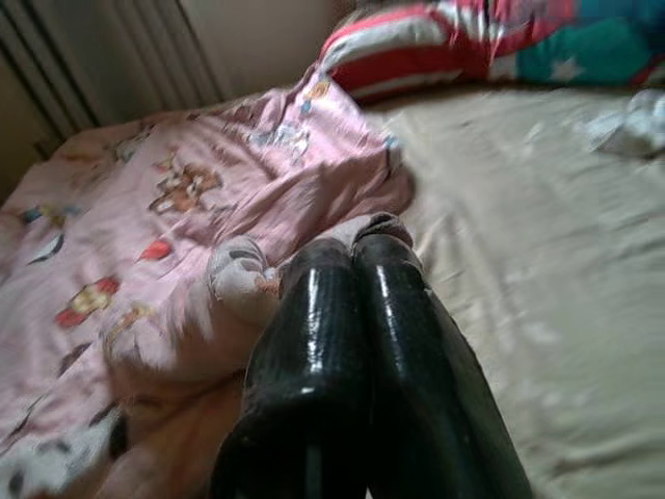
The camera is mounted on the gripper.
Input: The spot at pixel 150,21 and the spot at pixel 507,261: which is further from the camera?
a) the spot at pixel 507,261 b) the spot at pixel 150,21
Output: b
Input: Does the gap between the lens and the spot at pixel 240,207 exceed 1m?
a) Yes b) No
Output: b
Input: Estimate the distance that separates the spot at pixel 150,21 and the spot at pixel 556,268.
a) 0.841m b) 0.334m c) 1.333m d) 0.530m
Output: c
